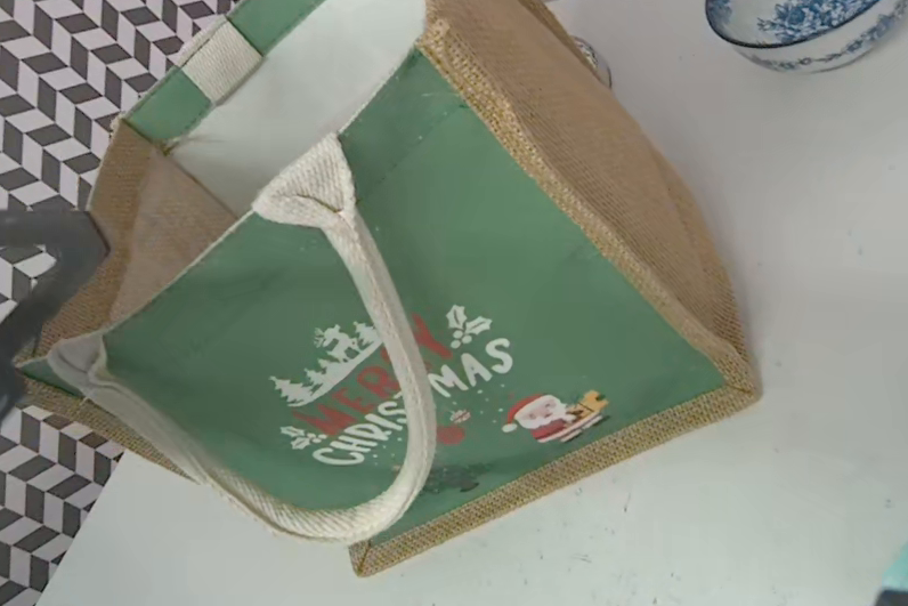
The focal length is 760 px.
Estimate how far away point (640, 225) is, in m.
0.334
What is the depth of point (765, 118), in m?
0.467
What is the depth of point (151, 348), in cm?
28.7
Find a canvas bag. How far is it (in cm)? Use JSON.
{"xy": [374, 285], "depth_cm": 27.1}
